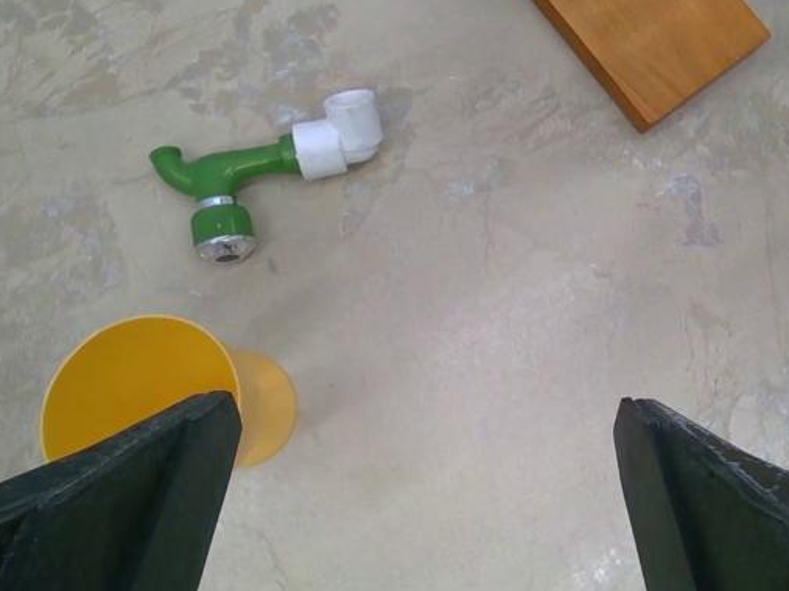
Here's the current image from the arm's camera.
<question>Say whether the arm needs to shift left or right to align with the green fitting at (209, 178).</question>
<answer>left</answer>
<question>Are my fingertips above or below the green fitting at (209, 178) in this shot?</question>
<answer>below</answer>
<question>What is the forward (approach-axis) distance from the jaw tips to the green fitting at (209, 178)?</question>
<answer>10.4 in</answer>
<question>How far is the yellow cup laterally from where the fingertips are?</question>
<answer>left: 5.4 in</answer>
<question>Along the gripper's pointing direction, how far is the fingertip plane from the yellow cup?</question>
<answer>4.2 in</answer>
